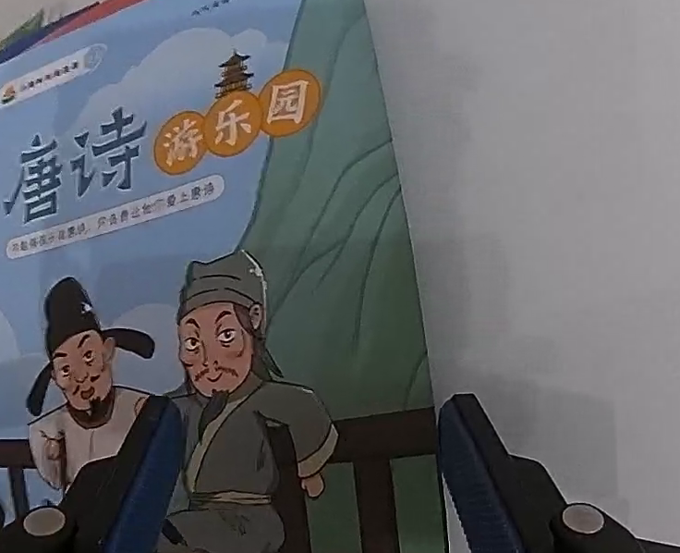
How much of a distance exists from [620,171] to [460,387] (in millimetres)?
61

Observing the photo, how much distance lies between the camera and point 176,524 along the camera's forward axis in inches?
5.69

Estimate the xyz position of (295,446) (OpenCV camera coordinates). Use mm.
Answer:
(-11, 42, 135)

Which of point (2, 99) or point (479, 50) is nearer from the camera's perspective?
point (479, 50)

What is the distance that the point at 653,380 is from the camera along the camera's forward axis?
10.5cm

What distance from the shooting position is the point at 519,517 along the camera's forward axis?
7.8 centimetres

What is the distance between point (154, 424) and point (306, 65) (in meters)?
0.105

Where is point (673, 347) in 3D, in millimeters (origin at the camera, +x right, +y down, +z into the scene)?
(70, 15, 104)

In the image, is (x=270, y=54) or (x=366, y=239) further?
(x=270, y=54)

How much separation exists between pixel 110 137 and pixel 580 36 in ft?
0.476

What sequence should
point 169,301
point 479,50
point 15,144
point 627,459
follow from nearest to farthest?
point 627,459 < point 479,50 < point 169,301 < point 15,144

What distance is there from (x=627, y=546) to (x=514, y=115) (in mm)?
98

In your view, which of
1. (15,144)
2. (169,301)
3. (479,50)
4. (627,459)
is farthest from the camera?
(15,144)

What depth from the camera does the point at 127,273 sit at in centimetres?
16.2

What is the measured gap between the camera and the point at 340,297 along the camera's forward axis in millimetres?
137

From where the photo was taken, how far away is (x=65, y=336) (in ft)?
0.545

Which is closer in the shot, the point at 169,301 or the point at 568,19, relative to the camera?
the point at 568,19

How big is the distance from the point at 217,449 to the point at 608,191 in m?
0.115

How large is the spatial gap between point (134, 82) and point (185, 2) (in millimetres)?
34

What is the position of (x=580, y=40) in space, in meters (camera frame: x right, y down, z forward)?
(0.059, -0.057, 0.121)

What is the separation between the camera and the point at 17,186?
18.1 centimetres

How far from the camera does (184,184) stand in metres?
0.160

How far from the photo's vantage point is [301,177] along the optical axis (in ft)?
0.481
